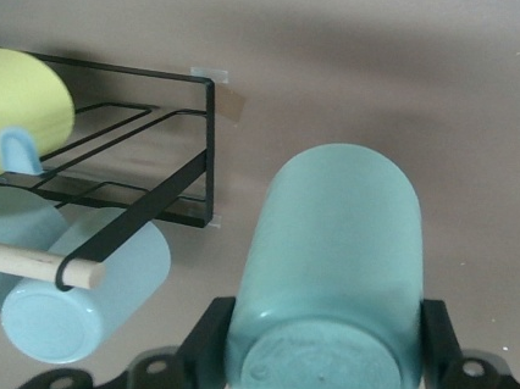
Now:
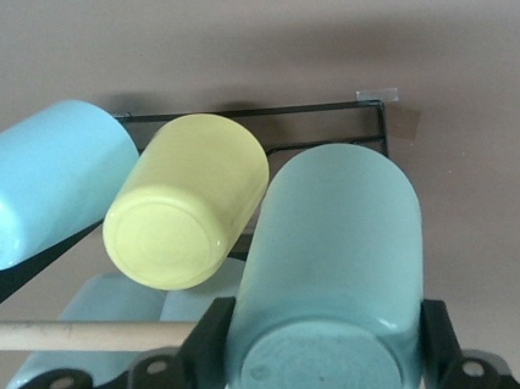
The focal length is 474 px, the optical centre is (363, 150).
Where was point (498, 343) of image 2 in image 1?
hidden
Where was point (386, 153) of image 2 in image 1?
[211, 129]
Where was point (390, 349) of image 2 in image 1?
moved
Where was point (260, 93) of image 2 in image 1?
[103, 48]
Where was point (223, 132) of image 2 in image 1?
[19, 71]
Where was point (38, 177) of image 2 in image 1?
out of view
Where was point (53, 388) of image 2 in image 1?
on the gripper
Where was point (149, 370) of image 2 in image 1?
on the gripper
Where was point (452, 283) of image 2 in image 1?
hidden
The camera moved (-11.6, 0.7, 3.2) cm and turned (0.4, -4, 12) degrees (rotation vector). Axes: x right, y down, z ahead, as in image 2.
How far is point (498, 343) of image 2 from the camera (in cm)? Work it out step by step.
In image 1: hidden, so can't triangulate
Estimated depth ≈ 42.3 cm
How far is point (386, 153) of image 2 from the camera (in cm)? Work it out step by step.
In image 1: (211, 129)
Lens distortion: small
With the camera's turn undone = (211, 129) rotated by (-0.4, 4, -12) degrees = (246, 161)
Shift in x = 246 − 386 = -140 px
Pixels from centre = 246 − 363 = -117 px
Depth = (focal length × move right − pixels from centre × move ahead) ÷ shift = (474 × (-11.6) − (-117) × 3.2) ÷ (-140) = (-5498.4 − (-374.4)) ÷ (-140) = -5124 ÷ (-140) = 36.6 cm
